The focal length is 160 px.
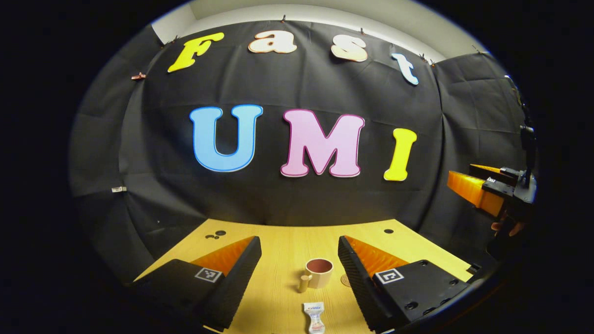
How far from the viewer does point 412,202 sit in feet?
2.384

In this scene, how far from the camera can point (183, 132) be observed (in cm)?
56.9

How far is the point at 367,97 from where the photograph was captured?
628 mm

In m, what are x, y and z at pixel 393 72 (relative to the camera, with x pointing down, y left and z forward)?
(-0.614, -0.544, 0.614)

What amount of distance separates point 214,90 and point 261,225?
30.34 inches

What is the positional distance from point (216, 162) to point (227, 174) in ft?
0.261

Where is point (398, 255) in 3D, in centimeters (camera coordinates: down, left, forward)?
(40.8, -41.1, 44.6)

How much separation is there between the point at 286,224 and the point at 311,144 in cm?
45.4

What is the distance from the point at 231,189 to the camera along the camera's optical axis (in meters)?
0.670

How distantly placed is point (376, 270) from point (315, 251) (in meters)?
0.562

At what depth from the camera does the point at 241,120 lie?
59.6cm

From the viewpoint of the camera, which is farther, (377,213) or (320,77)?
(377,213)

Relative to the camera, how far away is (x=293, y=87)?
59.1cm

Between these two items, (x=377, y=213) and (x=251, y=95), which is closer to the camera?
(x=251, y=95)

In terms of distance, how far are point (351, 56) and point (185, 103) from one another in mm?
854

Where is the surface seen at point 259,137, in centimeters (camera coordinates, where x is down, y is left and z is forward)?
(-13.8, 15.5, 63.0)

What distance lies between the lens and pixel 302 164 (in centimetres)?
66.1

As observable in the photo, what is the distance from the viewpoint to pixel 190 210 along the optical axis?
641mm

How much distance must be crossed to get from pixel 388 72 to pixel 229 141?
919 millimetres

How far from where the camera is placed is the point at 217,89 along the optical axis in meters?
0.558
